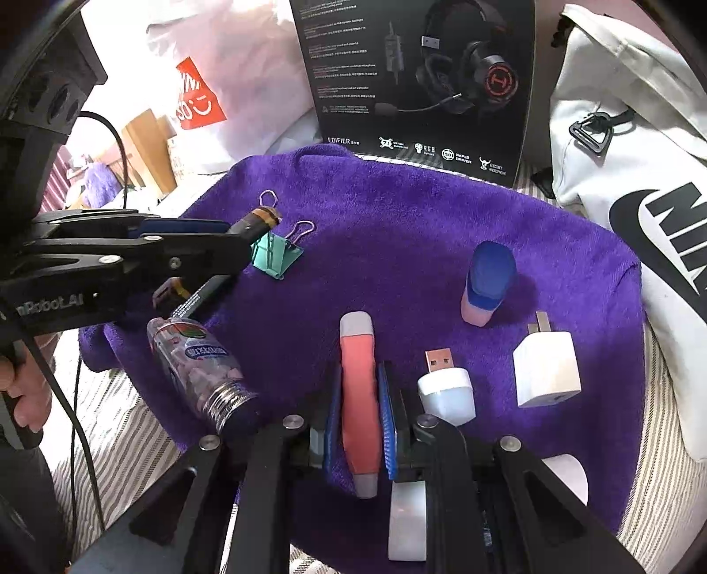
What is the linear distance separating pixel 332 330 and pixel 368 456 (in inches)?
2.72

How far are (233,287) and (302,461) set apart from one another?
139 mm

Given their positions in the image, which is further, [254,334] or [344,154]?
[344,154]

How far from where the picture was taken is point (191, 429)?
97 mm

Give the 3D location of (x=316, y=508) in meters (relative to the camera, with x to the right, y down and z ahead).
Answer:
(-0.020, 0.094, 0.095)

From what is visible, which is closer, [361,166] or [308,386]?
[308,386]

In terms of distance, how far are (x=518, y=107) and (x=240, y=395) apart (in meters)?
0.257

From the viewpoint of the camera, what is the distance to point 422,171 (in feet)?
0.537

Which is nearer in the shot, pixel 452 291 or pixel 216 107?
pixel 452 291

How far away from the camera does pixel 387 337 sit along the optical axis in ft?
0.453

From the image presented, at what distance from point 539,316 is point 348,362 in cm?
9.4

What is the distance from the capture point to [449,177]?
15.8cm

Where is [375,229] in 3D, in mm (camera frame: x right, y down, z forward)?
(11, -48, 181)

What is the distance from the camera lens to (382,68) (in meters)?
0.167

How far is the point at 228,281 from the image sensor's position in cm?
17.0

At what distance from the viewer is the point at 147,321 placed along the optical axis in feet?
0.530

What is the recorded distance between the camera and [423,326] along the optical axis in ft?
0.453

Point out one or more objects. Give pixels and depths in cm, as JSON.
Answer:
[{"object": "purple towel", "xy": [398, 229], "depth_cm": 17.7}, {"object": "pink tube", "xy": [359, 389], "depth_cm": 11.2}]
